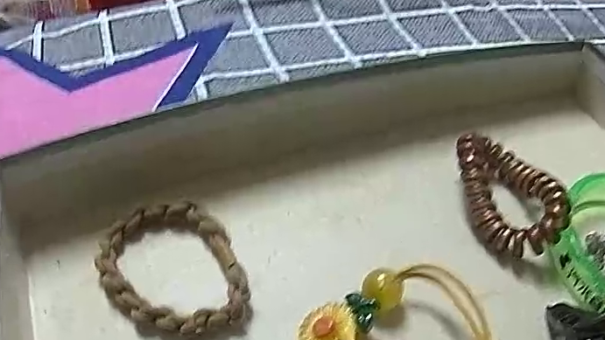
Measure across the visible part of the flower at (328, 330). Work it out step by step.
Actual size: about 1.8 cm
Opposite edges: (298, 338), (357, 323)
Apparent size = sqrt((357 - 298)^2 + (338 - 323)^2) = 61 px
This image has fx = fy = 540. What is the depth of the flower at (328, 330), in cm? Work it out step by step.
Depth = focal length * actual size / apparent size = 540 * 1.8 / 61 = 15.9 cm
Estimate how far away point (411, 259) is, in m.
0.189
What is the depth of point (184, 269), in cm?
18.4
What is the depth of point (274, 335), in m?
0.169
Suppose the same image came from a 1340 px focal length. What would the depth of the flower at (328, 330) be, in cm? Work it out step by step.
Depth = focal length * actual size / apparent size = 1340 * 1.8 / 61 = 39.5 cm
